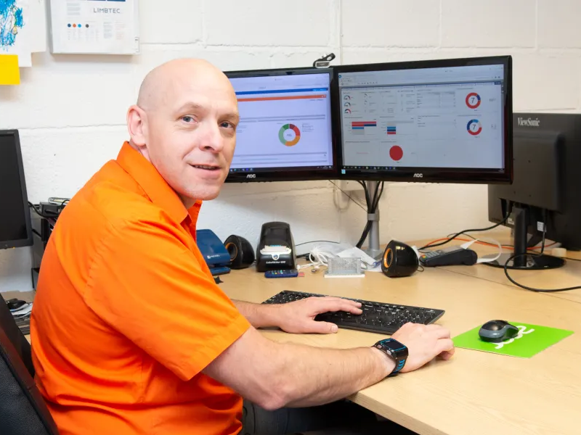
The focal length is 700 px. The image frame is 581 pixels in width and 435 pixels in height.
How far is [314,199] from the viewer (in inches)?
100

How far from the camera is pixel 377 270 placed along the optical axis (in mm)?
2134

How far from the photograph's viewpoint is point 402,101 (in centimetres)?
208

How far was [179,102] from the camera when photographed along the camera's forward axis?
135 cm

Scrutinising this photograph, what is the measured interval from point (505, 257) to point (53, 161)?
4.72 feet

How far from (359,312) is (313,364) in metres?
0.40

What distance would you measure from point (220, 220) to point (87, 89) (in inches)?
23.8

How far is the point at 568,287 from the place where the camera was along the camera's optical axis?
6.16 feet

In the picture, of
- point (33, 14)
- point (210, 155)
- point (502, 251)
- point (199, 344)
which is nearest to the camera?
point (199, 344)

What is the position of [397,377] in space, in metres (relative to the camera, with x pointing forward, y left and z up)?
(1.32, -0.20, -0.30)

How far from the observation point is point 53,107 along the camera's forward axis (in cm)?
207

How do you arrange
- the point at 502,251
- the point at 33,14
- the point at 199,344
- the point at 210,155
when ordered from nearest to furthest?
the point at 199,344, the point at 210,155, the point at 33,14, the point at 502,251

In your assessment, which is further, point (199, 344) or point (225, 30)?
point (225, 30)

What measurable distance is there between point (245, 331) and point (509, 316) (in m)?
0.75

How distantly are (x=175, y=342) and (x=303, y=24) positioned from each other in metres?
1.59

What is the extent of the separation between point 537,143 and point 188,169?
1.23 m

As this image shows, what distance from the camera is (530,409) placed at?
1128 mm

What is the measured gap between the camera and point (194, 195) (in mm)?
1380

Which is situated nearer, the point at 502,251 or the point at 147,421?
the point at 147,421

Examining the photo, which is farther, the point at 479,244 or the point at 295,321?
the point at 479,244

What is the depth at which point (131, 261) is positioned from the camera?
3.69ft

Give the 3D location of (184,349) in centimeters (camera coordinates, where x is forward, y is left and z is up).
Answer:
(113, 17, -21)

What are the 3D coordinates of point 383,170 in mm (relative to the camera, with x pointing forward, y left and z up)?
(2167, -288, 145)
